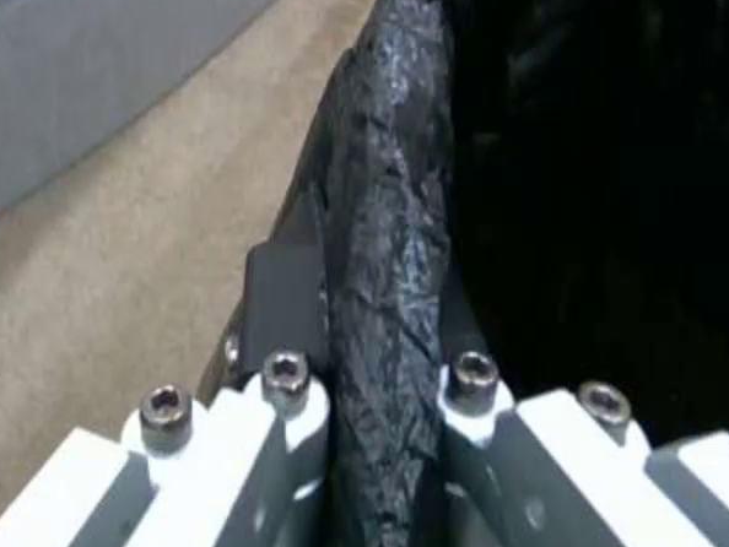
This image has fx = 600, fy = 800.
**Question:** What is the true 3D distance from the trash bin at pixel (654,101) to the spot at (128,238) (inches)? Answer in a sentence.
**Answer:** Going straight from the trash bin at pixel (654,101) to the spot at (128,238) covers 20.7 in.

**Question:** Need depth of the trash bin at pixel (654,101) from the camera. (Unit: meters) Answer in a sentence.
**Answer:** The range from the camera to the trash bin at pixel (654,101) is 0.203 m.

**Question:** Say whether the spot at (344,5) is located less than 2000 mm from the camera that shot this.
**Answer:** Yes.

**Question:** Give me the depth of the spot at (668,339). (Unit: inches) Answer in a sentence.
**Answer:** The depth of the spot at (668,339) is 9.5 in.

